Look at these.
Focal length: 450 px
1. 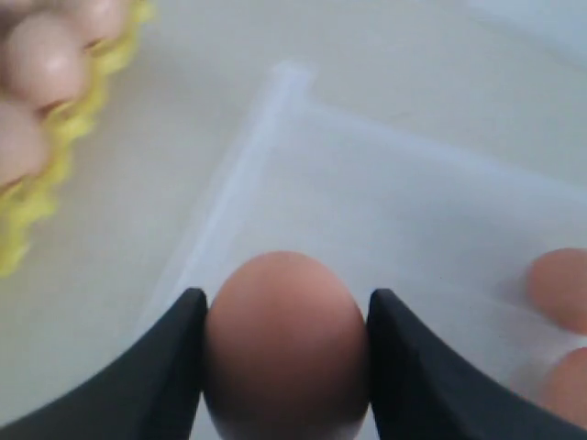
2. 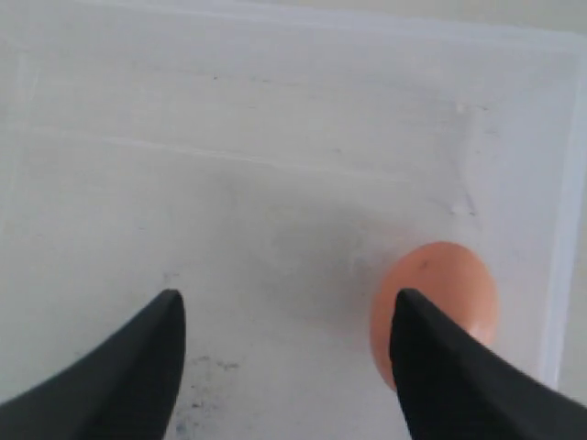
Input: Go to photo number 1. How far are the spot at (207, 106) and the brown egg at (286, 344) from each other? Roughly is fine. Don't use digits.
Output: twenty-five centimetres
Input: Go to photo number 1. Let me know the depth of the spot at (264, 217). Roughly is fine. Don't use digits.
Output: twenty-seven centimetres
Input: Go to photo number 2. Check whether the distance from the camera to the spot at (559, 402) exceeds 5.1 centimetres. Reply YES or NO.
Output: YES
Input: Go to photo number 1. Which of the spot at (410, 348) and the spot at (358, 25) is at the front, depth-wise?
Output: the spot at (410, 348)
